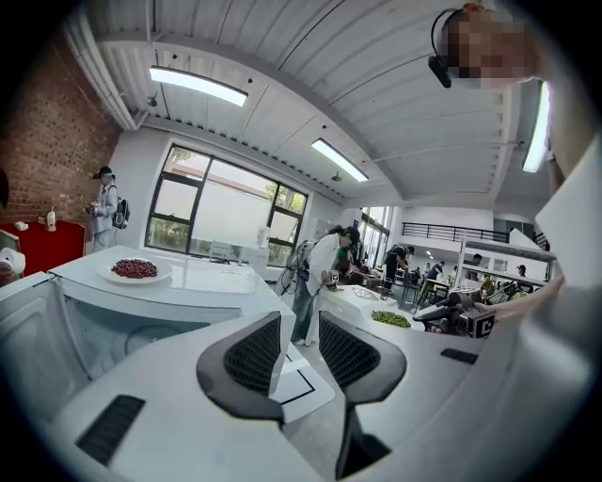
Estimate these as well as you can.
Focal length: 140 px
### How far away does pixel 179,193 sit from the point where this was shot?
233.3 centimetres

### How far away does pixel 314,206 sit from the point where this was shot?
394.5 centimetres

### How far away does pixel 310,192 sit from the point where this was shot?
385.5 centimetres

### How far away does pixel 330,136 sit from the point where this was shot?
192.8 centimetres

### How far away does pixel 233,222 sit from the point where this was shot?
309.5 centimetres

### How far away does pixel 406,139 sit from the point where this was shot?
146.2 centimetres

